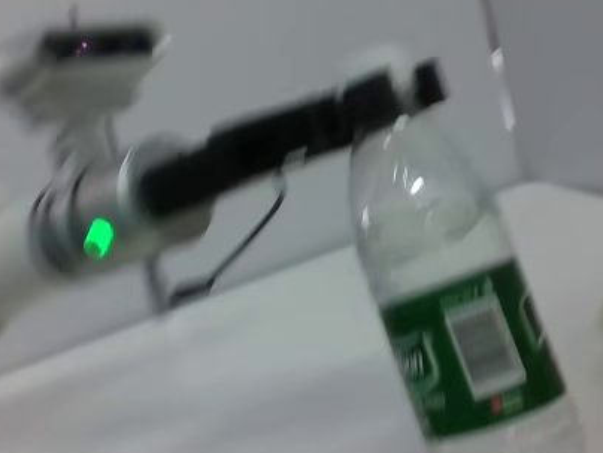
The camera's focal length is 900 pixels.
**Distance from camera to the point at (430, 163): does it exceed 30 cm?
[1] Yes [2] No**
1

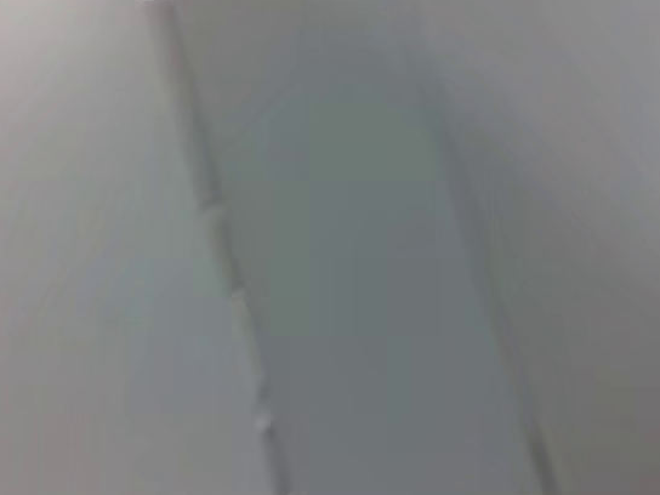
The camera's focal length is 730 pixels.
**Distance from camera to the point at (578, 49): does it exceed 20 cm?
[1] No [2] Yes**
2

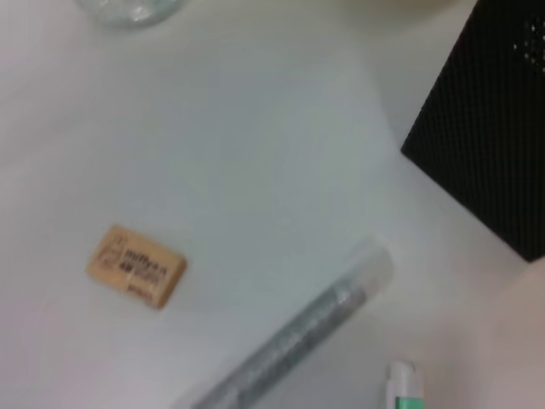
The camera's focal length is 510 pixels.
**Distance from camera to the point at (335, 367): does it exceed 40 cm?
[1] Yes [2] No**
2

